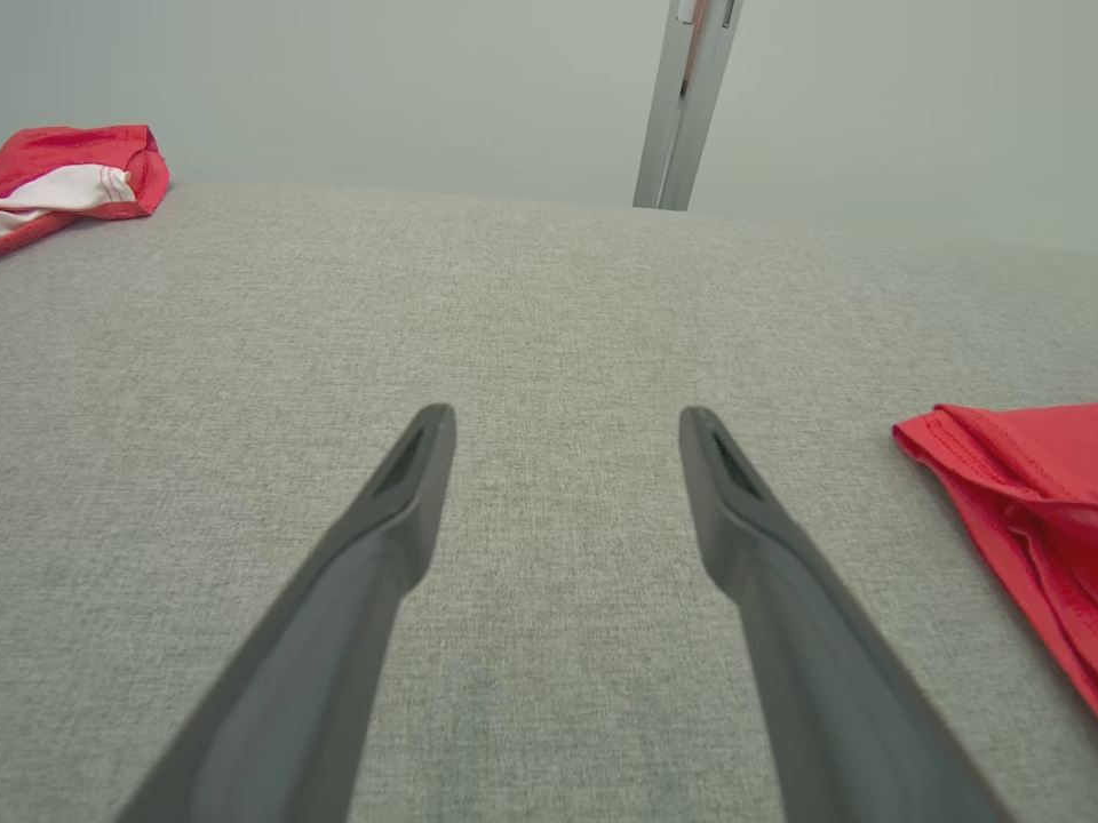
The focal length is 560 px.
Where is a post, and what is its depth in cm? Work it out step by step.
Position in the image: (683, 103)
Opposite edges: (653, 94), (713, 109)
Apparent size = sqrt((713 - 653)**2 + (109 - 94)**2) = 62 px
Actual size ~ 7.6 cm
Depth = focal length * actual size / apparent size = 560 * 7.6 / 62 = 68.6 cm
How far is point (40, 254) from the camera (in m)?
0.30
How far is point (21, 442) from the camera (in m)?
0.20
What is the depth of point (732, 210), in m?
0.75
